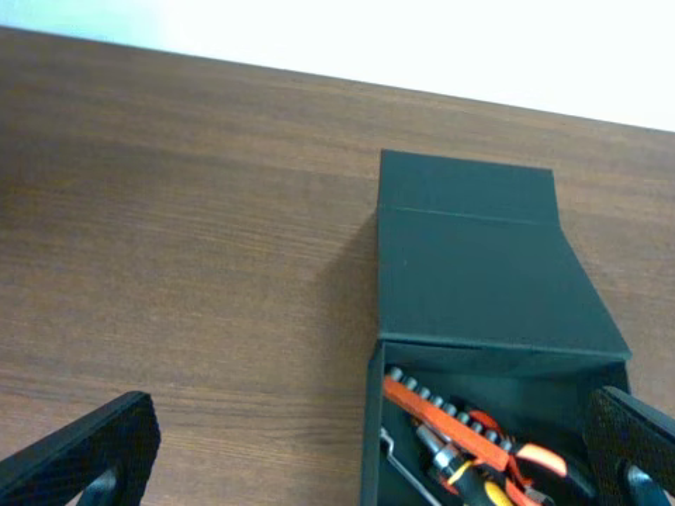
lens-to-yellow-handled screwdriver distance (m) ... 0.351
fingertip move to the thin metal wrench (L/R, U/D, F/B) (m) ... 0.037 to the right, then 0.258 down, then 0.178 forward
the yellow-handled screwdriver lateral offset from jaws (m) ... 0.069 to the right
